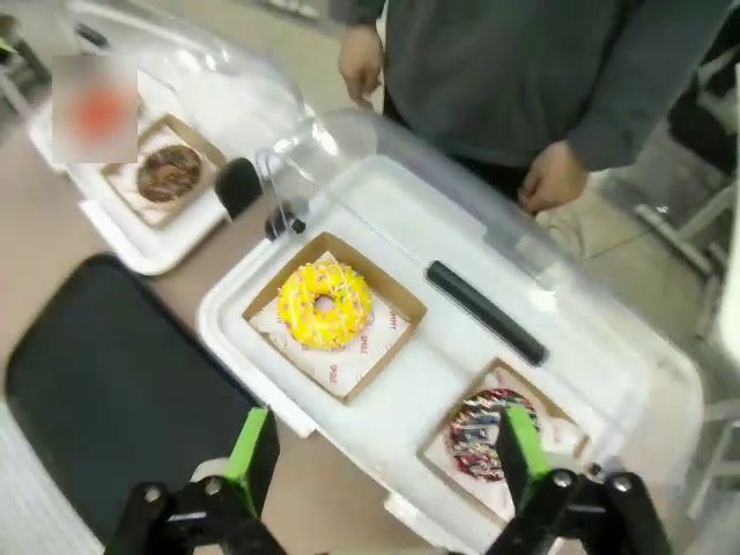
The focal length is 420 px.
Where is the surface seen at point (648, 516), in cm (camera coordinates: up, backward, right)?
(-5.2, -6.9, 6.3)

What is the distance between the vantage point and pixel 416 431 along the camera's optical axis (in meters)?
0.398

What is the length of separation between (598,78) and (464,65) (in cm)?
16.7

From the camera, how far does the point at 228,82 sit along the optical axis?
341mm

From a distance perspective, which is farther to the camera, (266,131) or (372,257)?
(372,257)

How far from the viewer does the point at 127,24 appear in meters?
0.362

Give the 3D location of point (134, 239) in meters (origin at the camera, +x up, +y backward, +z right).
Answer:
(0.057, -0.458, -0.292)

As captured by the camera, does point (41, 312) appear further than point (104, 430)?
Yes

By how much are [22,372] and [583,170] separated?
0.794m

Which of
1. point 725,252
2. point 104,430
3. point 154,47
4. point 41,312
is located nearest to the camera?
point 154,47

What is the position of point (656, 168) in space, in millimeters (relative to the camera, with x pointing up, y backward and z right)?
(540, -1539, 1307)

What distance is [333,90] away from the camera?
1.638 metres

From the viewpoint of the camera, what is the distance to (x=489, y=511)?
356 millimetres

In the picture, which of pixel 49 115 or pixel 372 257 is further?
pixel 49 115

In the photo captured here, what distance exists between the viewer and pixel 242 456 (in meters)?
0.104

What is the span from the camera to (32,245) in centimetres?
45.9

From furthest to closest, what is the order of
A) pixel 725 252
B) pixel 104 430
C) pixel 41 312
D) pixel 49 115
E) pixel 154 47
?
pixel 725 252
pixel 49 115
pixel 41 312
pixel 104 430
pixel 154 47

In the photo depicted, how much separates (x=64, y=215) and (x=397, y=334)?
1.612ft

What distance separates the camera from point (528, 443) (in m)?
0.105

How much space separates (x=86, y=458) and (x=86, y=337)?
146 millimetres

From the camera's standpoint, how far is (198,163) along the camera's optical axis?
0.474 m

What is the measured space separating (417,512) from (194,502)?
321 millimetres

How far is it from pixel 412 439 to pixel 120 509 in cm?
33.3
